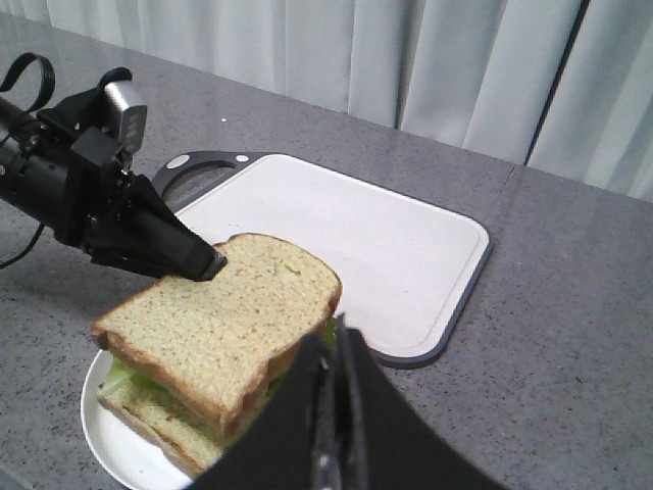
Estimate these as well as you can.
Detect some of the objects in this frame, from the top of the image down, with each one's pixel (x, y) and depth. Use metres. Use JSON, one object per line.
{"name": "white cutting board", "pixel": [406, 267], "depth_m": 0.493}
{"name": "green lettuce", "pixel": [120, 373], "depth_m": 0.346}
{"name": "white plate", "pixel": [132, 460], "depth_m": 0.320}

